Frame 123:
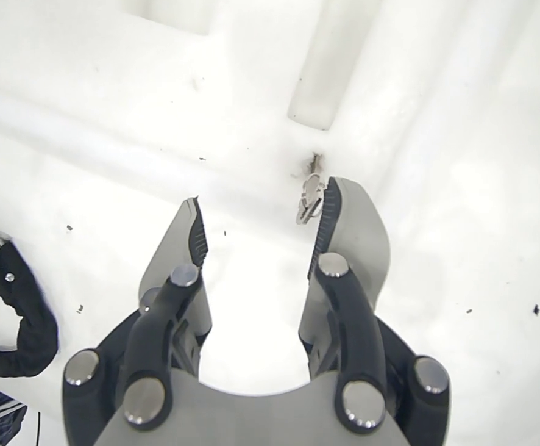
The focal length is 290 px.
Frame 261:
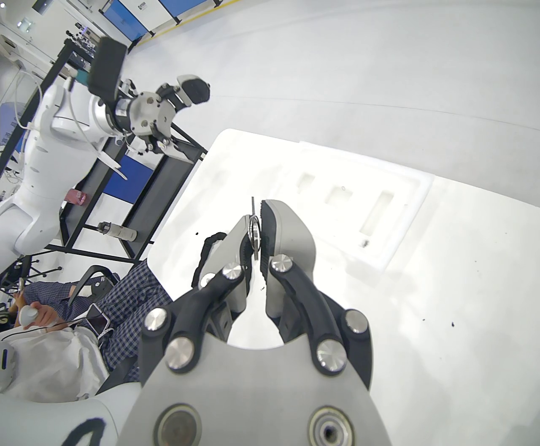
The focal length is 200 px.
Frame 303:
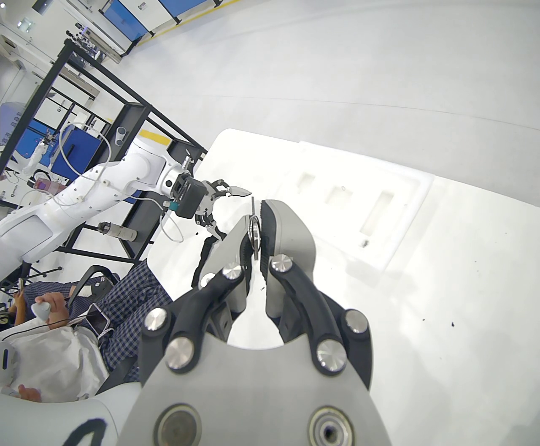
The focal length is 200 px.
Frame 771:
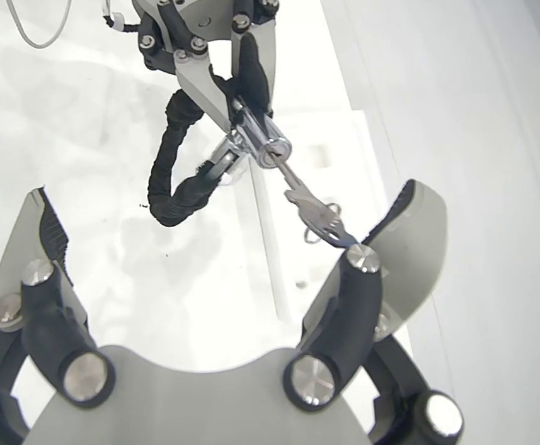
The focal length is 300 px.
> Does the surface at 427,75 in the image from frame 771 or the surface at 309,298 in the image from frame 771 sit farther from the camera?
the surface at 427,75 in the image from frame 771
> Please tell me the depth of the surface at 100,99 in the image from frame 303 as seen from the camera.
about 4298 mm
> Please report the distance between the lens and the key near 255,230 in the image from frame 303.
about 114 mm
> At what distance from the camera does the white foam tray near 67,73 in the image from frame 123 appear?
about 146 mm
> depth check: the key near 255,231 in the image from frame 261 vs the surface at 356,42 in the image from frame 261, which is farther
the surface at 356,42 in the image from frame 261
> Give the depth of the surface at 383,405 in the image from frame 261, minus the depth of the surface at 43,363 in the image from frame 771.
250 mm
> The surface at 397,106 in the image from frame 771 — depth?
about 1394 mm
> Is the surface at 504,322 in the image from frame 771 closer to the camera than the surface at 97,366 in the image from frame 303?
no
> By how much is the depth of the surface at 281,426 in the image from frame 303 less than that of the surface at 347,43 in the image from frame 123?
78 mm
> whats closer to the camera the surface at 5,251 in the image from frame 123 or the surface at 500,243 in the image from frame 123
the surface at 500,243 in the image from frame 123
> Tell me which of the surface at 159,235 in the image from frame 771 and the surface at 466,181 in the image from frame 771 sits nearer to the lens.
the surface at 159,235 in the image from frame 771
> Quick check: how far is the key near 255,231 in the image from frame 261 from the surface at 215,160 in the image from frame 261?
about 687 mm
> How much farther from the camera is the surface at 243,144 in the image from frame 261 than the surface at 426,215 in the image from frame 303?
323 mm
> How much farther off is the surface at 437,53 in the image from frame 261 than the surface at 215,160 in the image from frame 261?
about 308 mm
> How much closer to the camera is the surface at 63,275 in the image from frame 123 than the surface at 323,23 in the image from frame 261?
1367 mm
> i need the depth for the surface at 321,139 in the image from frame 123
about 141 mm
